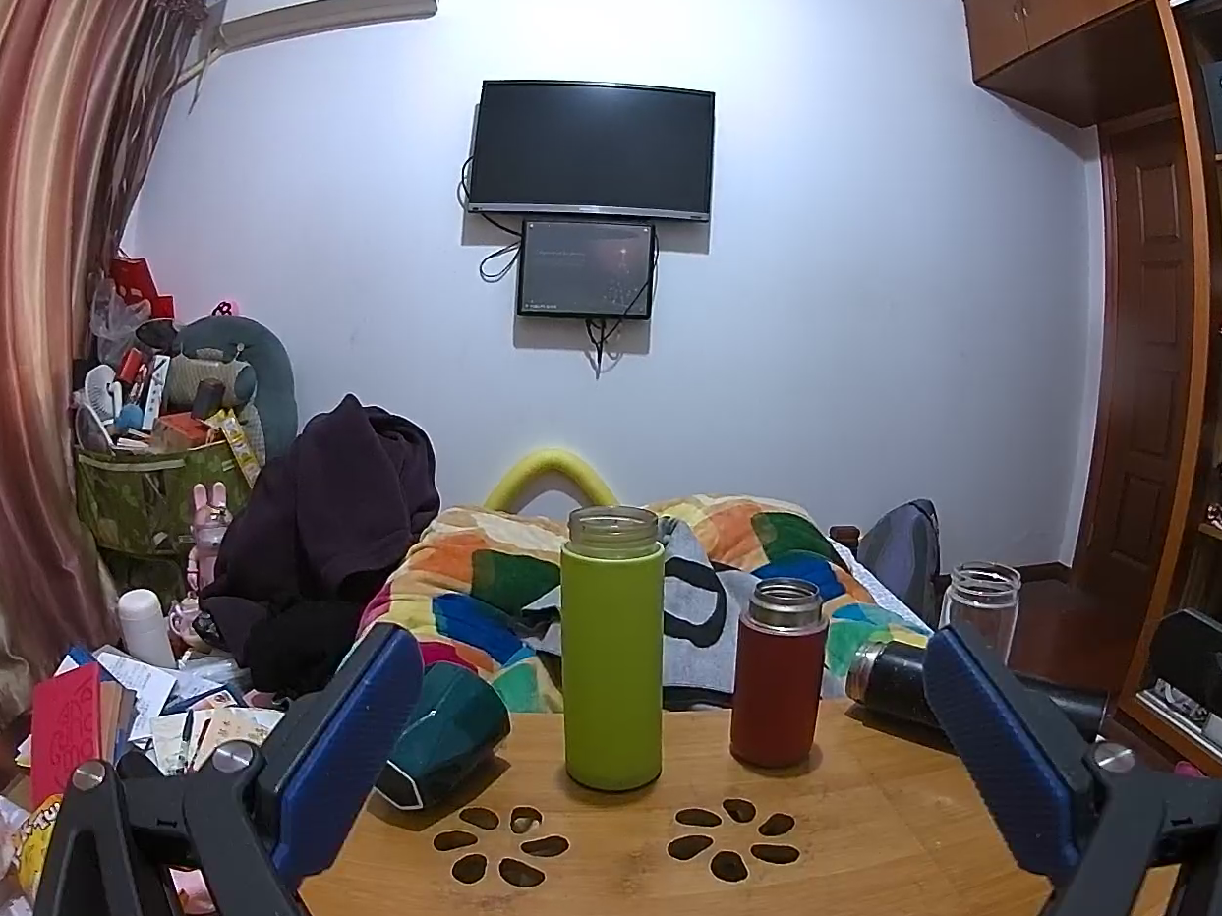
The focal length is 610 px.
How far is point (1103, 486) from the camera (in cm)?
210.7
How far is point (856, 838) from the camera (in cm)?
29.9
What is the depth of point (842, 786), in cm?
35.3
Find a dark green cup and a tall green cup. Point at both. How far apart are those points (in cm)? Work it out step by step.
Dark green cup: pixel (444, 731), depth ≈ 31.6 cm
Tall green cup: pixel (611, 658), depth ≈ 34.1 cm
Offset in the image plane ≈ 11.1 cm
Depth offset = 34.1 - 31.6 = 2.5 cm
Distance = √(offset in the image plane² + depth offset²) = √(11.1² + 2.5²) = 11.4 cm
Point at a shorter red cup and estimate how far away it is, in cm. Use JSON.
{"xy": [779, 677], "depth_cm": 37.0}
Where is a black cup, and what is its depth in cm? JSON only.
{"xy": [892, 682], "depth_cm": 42.1}
